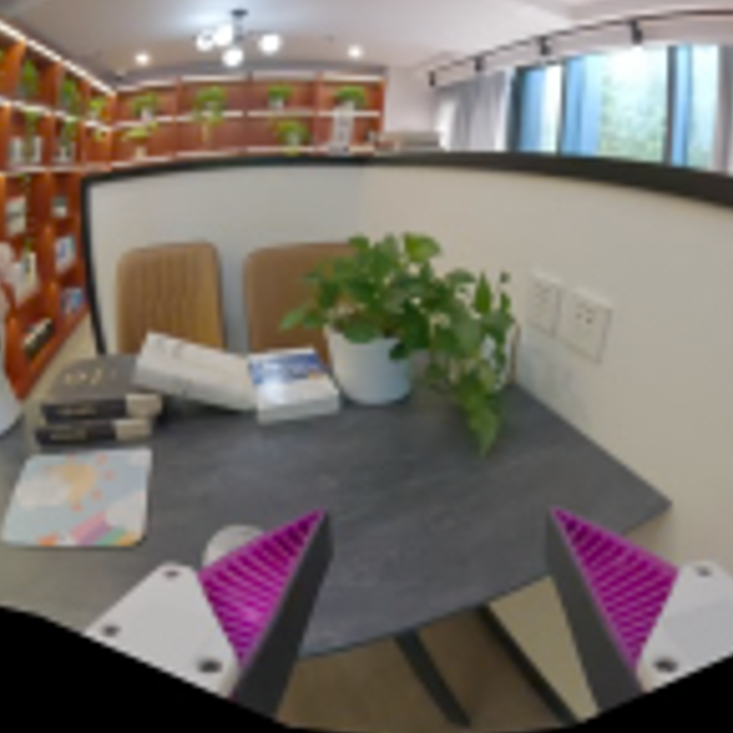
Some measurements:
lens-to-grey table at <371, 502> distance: 54 cm
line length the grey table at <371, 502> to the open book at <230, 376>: 35 cm
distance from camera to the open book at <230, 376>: 74 cm
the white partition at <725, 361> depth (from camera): 39 cm
